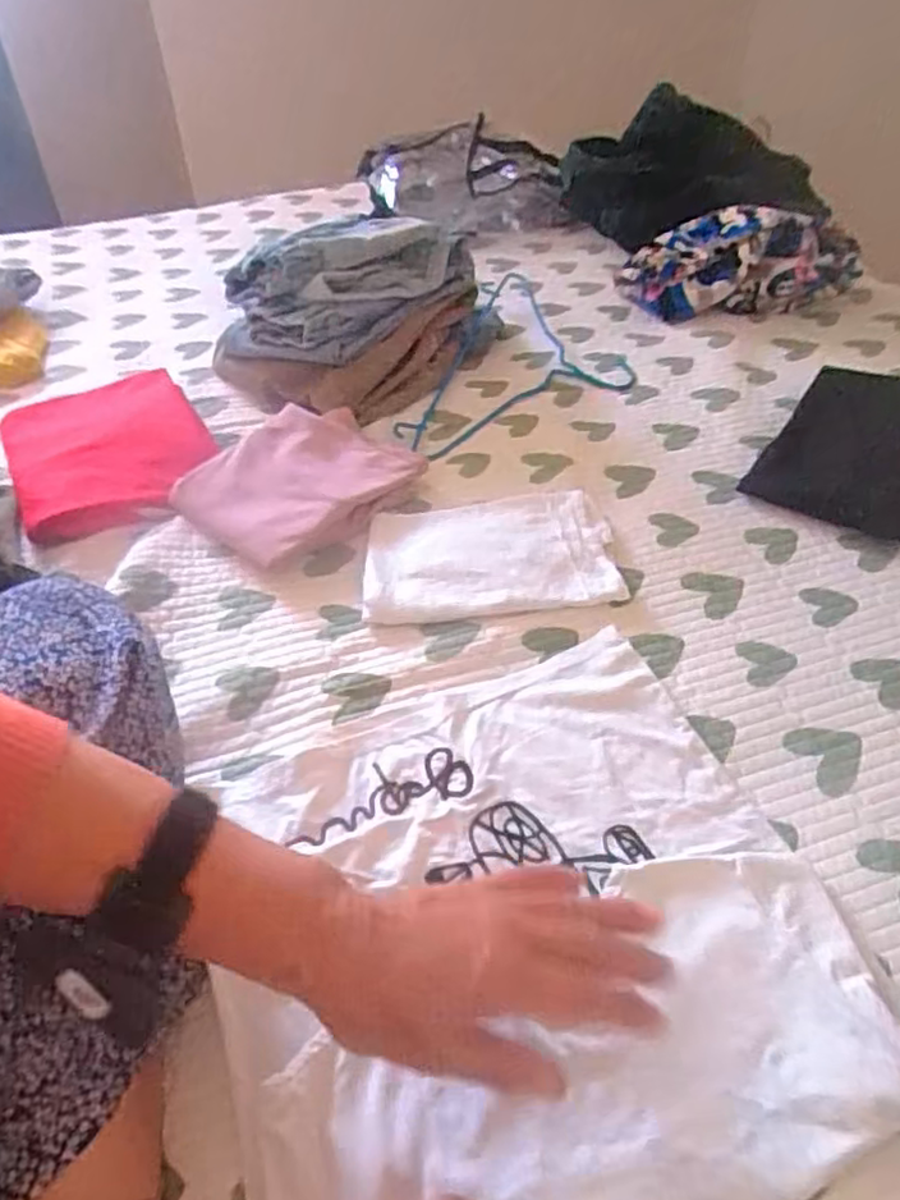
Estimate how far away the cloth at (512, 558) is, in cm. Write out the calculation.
Endpoints: (363, 569), (611, 544)
Actual size ≈ 21.0 cm
Size in the image = √((611 − 363)² + (569 − 544)²) = 249 px
Focal length ≈ 800 px
Depth = focal length × actual size ÷ size in the image = 800 × 21.0 ÷ 249 = 67.5 cm
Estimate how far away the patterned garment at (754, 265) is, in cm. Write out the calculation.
Endpoints: (616, 273), (859, 250)
Actual size ≈ 30.6 cm
Size in the image = √((859 − 616)² + (273 − 250)²) = 244 px
Depth = focal length × actual size ÷ size in the image = 800 × 30.6 ÷ 244 = 100.3 cm
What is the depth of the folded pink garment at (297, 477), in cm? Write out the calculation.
Endpoints: (170, 500), (426, 464)
Actual size ≈ 23.9 cm
Size in the image = √((426 − 170)² + (500 − 464)²) = 259 px
Depth = focal length × actual size ÷ size in the image = 800 × 23.9 ÷ 259 = 73.8 cm
